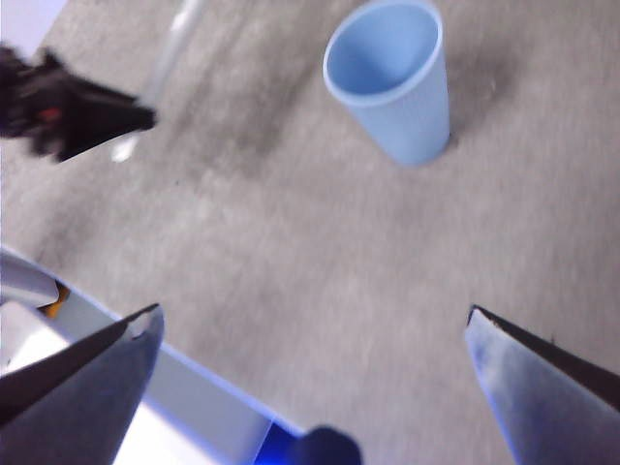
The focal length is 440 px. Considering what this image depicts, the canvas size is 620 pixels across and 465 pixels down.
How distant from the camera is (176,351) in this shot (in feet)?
1.319

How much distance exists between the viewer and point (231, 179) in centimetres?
45.2

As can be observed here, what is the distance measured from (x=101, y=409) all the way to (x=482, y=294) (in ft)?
0.887

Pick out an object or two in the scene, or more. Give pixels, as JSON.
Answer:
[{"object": "blue-white strip", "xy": [195, 408]}]

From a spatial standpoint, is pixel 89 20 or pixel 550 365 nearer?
pixel 550 365

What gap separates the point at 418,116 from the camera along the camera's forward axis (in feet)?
0.961

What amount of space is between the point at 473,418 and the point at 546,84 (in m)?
0.259

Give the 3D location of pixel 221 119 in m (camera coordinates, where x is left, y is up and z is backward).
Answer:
(0.108, 0.126, -0.492)

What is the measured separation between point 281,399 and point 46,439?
281 mm

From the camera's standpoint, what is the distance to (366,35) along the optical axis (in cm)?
31.6

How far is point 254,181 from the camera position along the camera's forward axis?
0.438m

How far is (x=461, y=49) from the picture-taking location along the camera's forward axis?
0.392m

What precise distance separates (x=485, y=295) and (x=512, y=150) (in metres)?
0.117

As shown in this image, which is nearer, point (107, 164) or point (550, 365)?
point (550, 365)

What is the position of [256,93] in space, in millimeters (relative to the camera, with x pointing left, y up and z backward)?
(68, 152, -483)

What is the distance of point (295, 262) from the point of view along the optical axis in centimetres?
38.4

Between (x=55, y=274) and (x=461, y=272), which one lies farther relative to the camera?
(x=55, y=274)

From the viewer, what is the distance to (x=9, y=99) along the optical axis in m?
0.298
